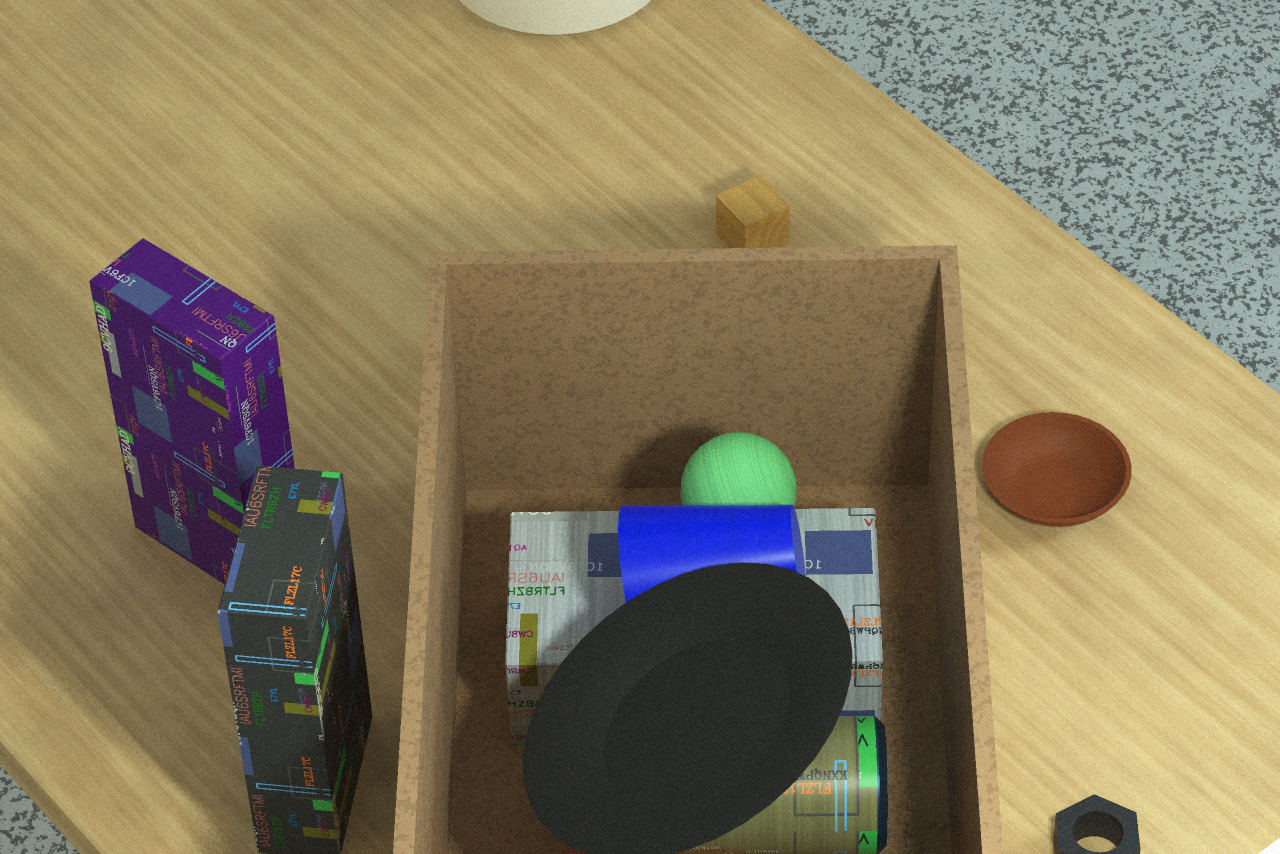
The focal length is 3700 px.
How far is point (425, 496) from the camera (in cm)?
171.9
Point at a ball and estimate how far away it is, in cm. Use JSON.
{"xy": [738, 473], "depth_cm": 178.4}
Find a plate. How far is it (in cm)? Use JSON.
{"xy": [687, 710], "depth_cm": 168.7}
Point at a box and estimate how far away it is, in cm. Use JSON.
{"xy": [296, 660], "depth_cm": 167.7}
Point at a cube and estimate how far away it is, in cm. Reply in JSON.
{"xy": [753, 216], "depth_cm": 204.2}
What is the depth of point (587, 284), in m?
1.832
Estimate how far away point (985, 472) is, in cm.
192.2
